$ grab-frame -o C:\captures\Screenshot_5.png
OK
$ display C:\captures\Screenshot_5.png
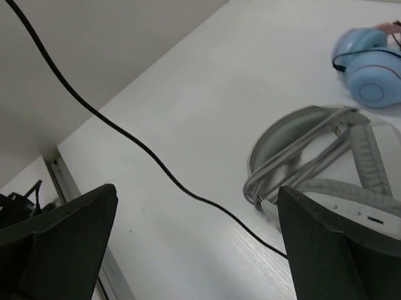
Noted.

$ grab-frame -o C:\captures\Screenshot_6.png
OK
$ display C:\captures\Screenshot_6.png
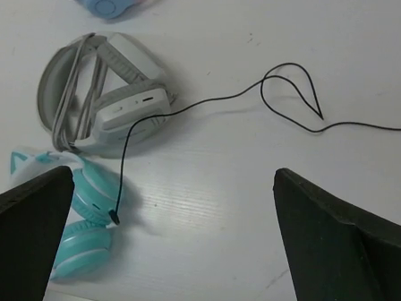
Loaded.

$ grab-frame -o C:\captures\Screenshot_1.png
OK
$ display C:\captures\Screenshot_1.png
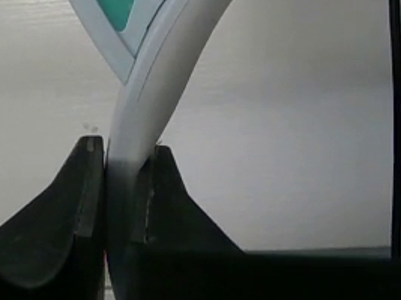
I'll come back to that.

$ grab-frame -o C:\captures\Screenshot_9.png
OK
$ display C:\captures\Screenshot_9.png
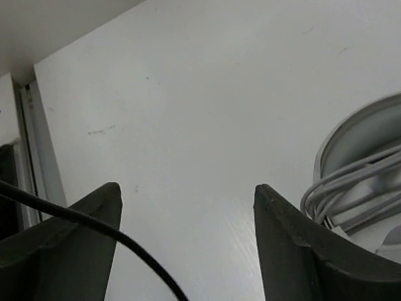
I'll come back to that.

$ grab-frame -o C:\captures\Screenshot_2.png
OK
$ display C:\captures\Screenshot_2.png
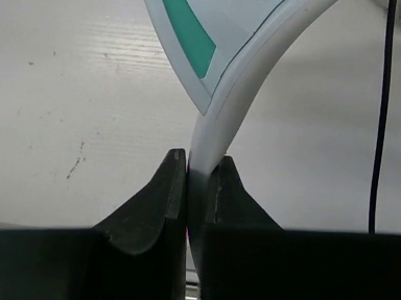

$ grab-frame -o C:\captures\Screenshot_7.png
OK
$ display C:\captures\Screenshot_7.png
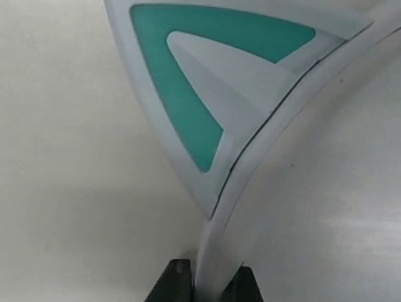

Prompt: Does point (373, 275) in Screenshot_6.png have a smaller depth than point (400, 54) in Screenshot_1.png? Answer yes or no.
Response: yes

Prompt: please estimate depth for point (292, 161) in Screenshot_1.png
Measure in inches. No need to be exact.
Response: ~14 in

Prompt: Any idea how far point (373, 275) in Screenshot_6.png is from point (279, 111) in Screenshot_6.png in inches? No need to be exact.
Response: ~17 in

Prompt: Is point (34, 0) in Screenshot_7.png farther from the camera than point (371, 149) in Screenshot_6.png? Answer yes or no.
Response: no

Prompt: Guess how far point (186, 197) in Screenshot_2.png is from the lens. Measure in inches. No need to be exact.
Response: ~4 in

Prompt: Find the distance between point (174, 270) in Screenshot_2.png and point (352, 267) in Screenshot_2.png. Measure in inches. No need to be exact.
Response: ~2 in

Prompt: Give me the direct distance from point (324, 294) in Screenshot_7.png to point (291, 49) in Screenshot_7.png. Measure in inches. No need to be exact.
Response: ~3 in

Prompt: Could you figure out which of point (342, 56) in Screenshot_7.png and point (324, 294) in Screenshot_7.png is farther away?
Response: point (324, 294) in Screenshot_7.png

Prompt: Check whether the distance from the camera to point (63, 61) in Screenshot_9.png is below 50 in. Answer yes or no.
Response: yes

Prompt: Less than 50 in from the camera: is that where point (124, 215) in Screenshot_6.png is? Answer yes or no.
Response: yes

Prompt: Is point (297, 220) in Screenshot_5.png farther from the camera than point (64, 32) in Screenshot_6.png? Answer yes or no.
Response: no

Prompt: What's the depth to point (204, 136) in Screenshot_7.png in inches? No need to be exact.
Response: ~5 in

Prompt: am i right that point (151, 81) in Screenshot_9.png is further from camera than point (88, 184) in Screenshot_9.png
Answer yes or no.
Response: yes

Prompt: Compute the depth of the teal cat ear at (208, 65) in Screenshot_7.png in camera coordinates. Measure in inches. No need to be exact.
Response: ~5 in

